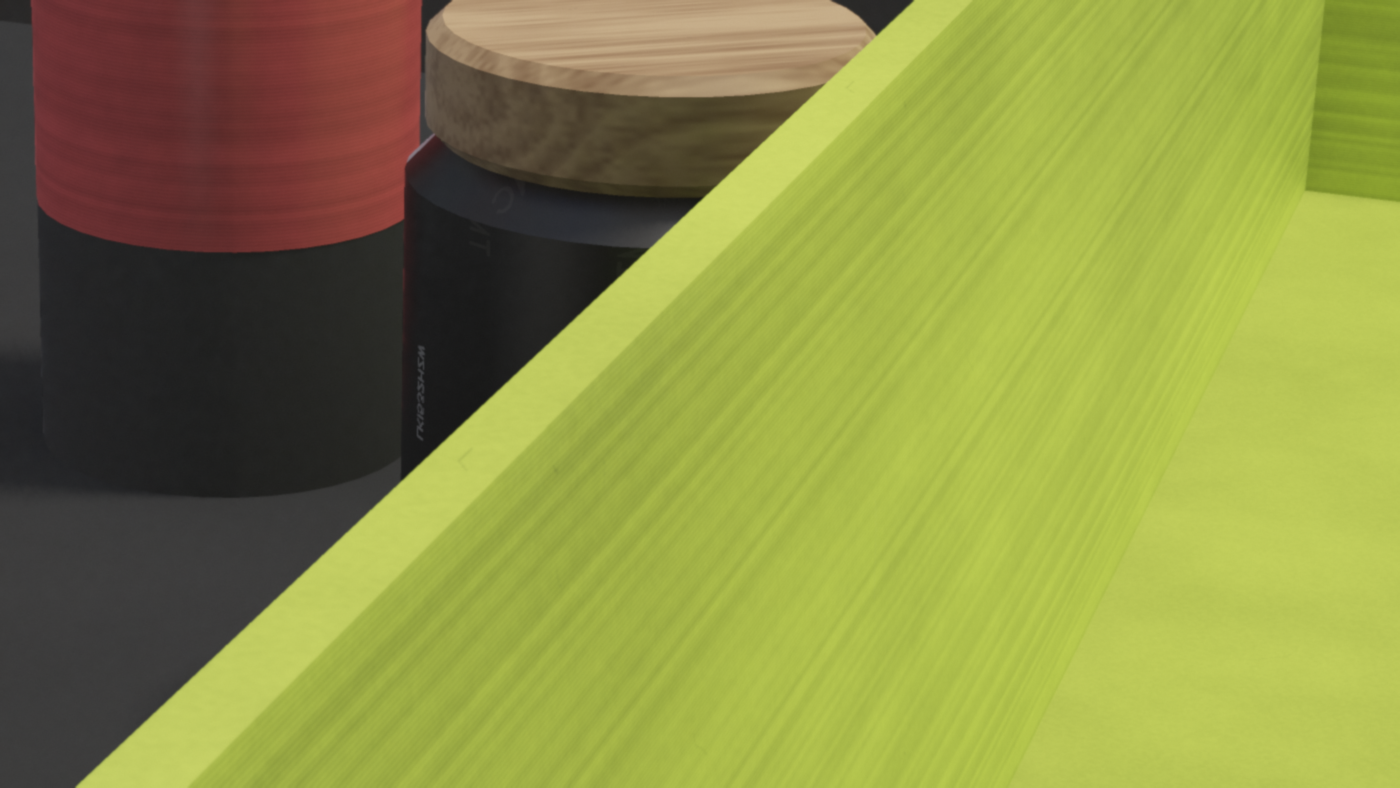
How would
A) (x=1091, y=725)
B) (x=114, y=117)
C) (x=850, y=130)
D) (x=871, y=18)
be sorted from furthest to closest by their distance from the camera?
(x=871, y=18) > (x=114, y=117) > (x=1091, y=725) > (x=850, y=130)

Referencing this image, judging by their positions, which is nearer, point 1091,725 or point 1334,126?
point 1091,725

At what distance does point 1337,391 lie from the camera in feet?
1.98

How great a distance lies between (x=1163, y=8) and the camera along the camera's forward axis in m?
0.49

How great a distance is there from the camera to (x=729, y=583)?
0.30m

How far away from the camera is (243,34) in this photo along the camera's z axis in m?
0.52

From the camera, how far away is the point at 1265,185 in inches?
25.43

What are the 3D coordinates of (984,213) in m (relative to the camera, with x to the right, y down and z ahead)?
(0.031, -0.020, 0.386)

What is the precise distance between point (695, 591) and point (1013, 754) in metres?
0.18

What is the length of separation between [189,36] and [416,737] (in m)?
0.31

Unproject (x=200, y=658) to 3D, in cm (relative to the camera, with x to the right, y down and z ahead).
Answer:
(-6.9, 3.7, 49.0)

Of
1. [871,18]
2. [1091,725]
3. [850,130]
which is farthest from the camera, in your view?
[871,18]

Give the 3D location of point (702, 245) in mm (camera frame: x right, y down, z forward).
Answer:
(0, -12, 282)

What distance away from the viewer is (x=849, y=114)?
1.052ft

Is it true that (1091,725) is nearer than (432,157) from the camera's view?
No

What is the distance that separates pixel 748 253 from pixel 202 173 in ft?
0.83

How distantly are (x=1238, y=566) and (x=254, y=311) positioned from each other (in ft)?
0.50

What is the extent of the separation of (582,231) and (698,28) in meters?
0.04

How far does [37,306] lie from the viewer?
62.7cm

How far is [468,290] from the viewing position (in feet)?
1.41

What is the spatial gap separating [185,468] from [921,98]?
22.6 centimetres

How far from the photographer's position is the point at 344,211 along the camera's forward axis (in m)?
0.54
